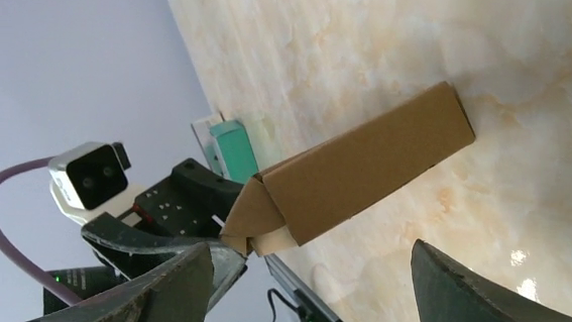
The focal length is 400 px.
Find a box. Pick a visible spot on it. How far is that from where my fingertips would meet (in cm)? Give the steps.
Where the fingertips would meet: pixel (312, 249), depth ≈ 14.9 cm
Box: pixel (299, 198), depth ≈ 14.4 cm
Ahead = object depth - fingertip depth = 14.4 - 14.9 = -0.5 cm
Right of the fingertips ≈ -0.5 cm
Down from the fingertips ≈ -1.9 cm
Distance = sqrt(ahead^2 + right^2 + down^2) = sqrt((-0.5)^2 + (-0.5)^2 + (-1.9)^2) = 2.0 cm
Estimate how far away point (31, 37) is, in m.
0.618
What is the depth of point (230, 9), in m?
0.366
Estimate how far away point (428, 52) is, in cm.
15.9
